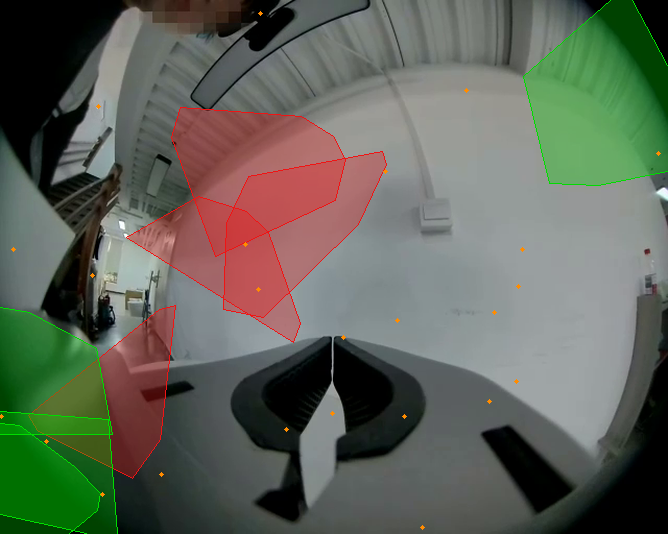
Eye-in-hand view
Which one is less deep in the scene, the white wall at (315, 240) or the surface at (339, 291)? the surface at (339, 291)
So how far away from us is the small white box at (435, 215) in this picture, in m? 0.345 m
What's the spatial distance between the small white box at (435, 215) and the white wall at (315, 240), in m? 0.385 m
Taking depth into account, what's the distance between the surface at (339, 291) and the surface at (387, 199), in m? 0.322 m
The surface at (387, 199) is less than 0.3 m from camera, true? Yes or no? no
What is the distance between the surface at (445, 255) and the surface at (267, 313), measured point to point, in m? 0.649 m
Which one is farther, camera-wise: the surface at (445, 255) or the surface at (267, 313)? the surface at (267, 313)
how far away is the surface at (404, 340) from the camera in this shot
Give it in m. 0.367 m
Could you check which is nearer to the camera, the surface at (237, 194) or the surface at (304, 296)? the surface at (304, 296)
